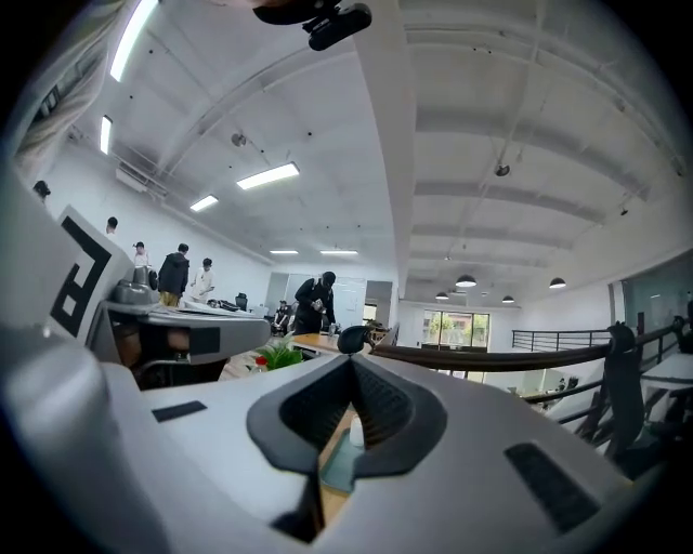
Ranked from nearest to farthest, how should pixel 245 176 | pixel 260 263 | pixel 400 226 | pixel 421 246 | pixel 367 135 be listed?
pixel 400 226 < pixel 367 135 < pixel 245 176 < pixel 421 246 < pixel 260 263

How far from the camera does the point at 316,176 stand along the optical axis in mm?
3093

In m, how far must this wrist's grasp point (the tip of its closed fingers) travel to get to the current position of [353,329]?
0.769

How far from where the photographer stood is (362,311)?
17.816ft

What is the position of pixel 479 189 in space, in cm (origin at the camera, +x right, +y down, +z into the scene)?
(261.9, -172.8, 257.4)

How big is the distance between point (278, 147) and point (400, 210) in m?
2.581

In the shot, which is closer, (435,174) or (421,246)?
(435,174)

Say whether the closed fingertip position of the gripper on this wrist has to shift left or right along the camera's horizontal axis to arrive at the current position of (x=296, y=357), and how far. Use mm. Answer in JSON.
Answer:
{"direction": "left", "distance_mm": 155}

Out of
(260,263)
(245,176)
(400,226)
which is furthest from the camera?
(260,263)

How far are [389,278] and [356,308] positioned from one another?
1523mm

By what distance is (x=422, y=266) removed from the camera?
6257 millimetres

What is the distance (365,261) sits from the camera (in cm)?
595.9

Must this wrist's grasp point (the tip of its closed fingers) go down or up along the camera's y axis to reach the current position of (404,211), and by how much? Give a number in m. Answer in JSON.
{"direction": "up", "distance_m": 0.680}

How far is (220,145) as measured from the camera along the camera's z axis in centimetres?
220.0

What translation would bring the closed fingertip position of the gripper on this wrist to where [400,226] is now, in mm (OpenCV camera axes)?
(588, -611, 1680)

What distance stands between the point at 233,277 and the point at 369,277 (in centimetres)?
519.1

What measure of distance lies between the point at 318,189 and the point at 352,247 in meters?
2.979

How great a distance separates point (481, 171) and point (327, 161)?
283.1 cm

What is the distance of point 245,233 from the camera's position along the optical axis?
19.449 feet

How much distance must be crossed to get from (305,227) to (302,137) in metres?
3.268

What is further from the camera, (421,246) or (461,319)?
(461,319)

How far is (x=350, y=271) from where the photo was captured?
238.01 inches

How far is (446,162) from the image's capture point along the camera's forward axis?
2.269 meters

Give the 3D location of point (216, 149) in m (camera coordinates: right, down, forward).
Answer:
(-2.698, -2.554, 2.283)

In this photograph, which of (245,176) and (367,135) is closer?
(367,135)

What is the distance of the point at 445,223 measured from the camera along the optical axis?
3.884 m

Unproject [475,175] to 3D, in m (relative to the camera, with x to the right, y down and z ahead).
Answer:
(2.355, -1.856, 2.321)
